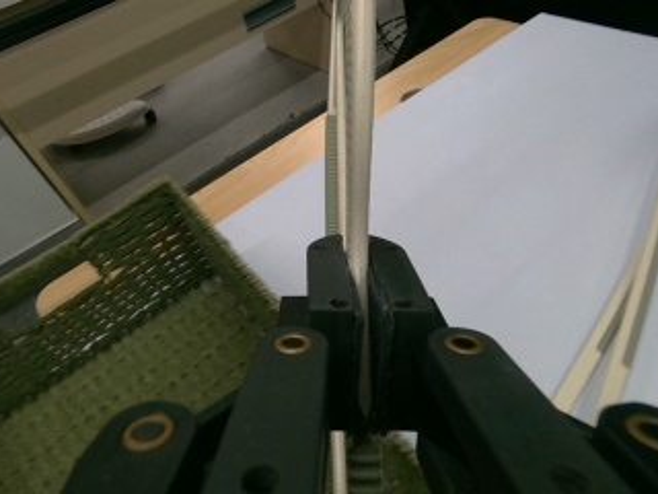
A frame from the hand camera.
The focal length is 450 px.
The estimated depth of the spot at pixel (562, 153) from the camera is 0.48 metres.
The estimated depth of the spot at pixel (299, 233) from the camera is 0.46 metres.
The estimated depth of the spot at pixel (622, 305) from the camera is 0.36 metres.
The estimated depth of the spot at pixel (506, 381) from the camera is 0.06 metres.
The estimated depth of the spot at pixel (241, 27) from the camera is 1.49 metres.
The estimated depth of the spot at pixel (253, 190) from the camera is 0.55 metres.
